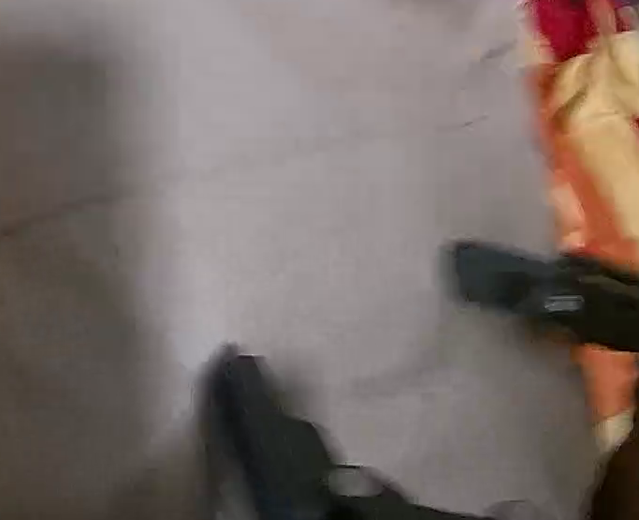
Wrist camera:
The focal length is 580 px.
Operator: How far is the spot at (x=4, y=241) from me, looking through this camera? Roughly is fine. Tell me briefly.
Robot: About 0.08 m from the camera.
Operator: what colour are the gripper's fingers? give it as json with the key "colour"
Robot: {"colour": "black"}
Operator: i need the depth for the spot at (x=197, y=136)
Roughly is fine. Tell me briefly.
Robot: Depth: 0.12 m.
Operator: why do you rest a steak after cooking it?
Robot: so it keeps more of its juices
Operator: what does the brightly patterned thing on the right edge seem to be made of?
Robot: fabric, by the look of it
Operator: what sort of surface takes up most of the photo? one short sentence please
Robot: it's a plain grey surface with a few thin crack-like lines, probably a floor.
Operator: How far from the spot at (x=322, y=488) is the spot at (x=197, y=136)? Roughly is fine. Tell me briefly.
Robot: I'd say 0.08 m.
